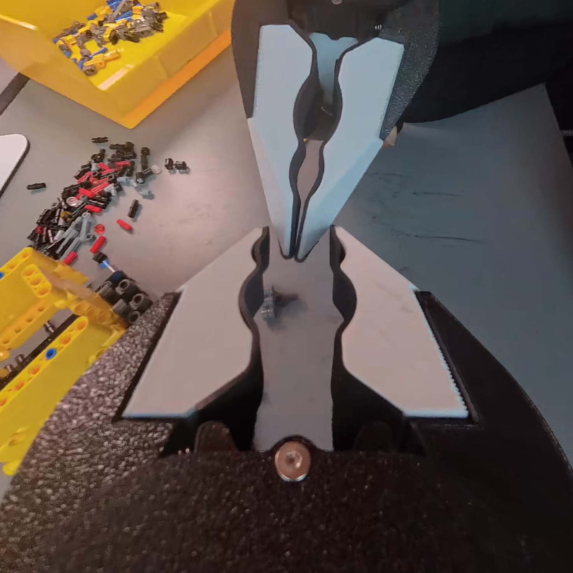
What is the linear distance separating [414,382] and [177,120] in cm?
34.0

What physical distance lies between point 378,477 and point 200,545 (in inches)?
1.08

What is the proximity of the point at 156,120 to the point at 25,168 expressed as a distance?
0.144 metres

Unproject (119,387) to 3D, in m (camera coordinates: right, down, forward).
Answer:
(-0.036, 0.021, 0.072)

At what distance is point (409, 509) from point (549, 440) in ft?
0.109

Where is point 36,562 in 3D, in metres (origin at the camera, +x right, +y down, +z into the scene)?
(-0.034, 0.037, 0.048)

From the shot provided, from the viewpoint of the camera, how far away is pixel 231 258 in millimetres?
111

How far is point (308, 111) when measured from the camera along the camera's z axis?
0.155 metres

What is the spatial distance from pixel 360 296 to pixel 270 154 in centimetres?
8.1

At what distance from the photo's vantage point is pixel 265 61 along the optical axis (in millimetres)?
132

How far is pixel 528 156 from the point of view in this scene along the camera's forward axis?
0.699 ft

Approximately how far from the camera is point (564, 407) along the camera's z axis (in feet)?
0.511

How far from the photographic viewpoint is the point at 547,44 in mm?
225

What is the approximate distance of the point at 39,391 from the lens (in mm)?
149

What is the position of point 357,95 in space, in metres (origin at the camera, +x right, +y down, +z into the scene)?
(0.031, -0.084, 0.128)

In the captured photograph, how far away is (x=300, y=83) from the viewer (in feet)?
0.430

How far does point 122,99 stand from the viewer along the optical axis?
0.281 meters

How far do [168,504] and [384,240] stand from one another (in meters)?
0.195
